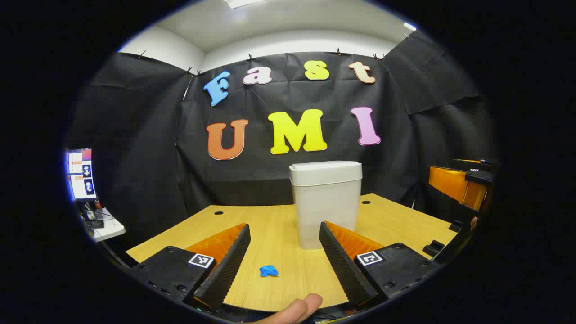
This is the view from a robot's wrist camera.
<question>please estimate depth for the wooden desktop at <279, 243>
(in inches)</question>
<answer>About 16 inches.</answer>
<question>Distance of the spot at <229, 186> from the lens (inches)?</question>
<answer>About 32 inches.</answer>
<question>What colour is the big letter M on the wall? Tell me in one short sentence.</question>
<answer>The letter M is yellow.</answer>
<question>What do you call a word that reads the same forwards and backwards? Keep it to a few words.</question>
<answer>A palindrome</answer>
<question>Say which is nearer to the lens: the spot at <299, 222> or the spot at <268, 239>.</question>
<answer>The spot at <299, 222>.</answer>
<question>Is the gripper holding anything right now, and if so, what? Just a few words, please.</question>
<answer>Nothing; its jaws are open</answer>
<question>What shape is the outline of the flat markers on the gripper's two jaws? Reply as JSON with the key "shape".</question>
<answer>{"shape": "square"}</answer>
